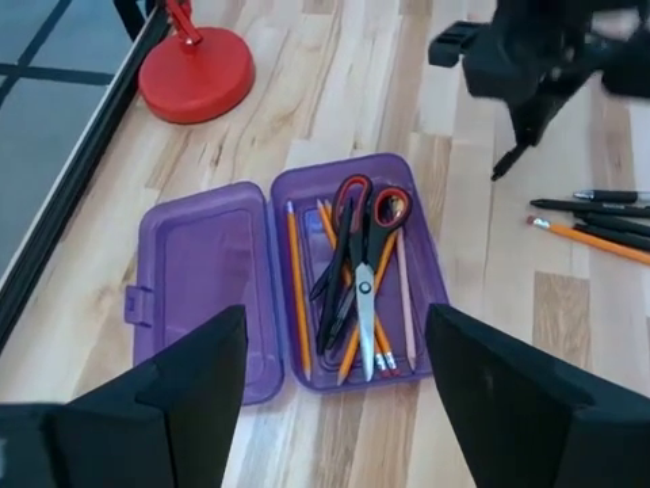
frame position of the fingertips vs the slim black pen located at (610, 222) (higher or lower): lower
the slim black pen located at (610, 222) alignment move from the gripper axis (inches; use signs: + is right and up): 10.9, -2.4
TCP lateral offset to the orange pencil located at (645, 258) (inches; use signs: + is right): 11.7
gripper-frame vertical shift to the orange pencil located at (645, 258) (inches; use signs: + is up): -3.4
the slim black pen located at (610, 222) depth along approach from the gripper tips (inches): 11.6
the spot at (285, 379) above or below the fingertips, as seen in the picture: below
